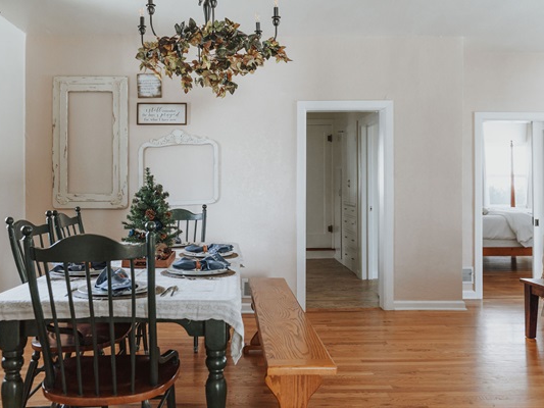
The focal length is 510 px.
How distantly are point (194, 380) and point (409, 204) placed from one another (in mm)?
2725

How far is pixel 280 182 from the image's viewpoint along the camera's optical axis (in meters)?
4.78

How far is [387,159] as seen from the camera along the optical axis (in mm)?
4820

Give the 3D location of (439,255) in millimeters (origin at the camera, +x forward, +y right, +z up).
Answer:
(4829, 1582, -487)

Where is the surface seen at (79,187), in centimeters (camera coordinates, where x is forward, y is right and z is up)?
(471, -178, 16)

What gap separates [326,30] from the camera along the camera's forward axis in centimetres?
460

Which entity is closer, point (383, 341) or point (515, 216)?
point (383, 341)

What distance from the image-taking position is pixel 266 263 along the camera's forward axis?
4.77 metres

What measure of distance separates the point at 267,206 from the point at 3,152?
2304 millimetres

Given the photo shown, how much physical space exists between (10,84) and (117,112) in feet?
2.96

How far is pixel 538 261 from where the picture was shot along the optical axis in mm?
5700

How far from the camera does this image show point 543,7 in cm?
414

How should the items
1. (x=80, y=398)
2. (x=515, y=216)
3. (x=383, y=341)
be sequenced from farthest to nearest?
(x=515, y=216)
(x=383, y=341)
(x=80, y=398)

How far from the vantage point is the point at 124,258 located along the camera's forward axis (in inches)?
65.5

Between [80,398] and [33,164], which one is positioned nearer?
[80,398]

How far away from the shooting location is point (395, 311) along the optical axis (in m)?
4.77

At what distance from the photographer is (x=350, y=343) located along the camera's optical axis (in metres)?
3.76

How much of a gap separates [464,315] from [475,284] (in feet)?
2.66

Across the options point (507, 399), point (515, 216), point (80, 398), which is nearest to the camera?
point (80, 398)

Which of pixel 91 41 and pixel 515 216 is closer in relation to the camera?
pixel 91 41

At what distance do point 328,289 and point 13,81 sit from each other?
12.4ft

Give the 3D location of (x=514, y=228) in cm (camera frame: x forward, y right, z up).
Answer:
(685, 325, -33)

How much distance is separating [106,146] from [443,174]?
3.16 metres
